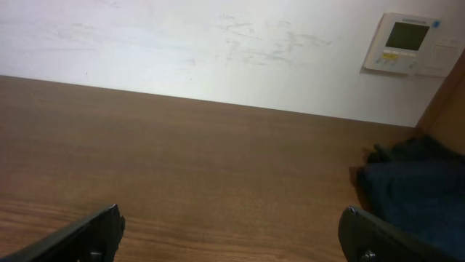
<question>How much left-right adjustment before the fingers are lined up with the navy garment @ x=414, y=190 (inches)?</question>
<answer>right 11.2</answer>
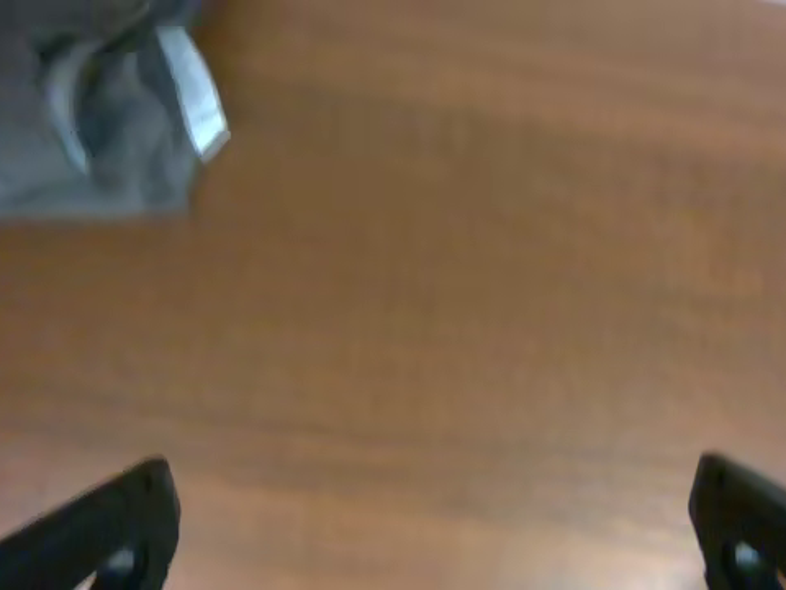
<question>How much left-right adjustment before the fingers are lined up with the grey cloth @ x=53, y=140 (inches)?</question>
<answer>left 9.0</answer>
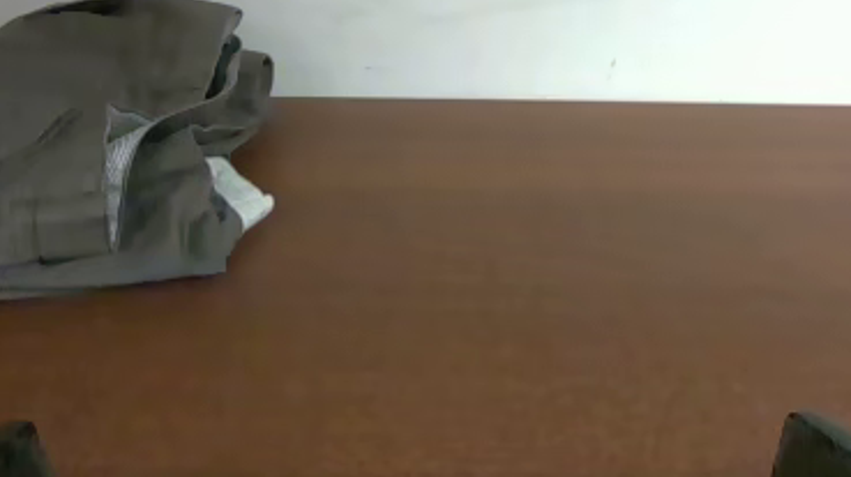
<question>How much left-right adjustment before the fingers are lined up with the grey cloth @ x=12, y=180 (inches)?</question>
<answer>left 8.7</answer>
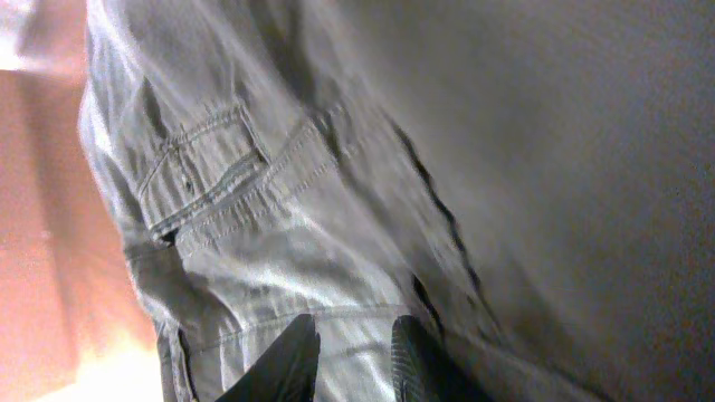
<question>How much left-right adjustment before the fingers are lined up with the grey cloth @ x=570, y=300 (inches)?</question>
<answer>right 2.0</answer>
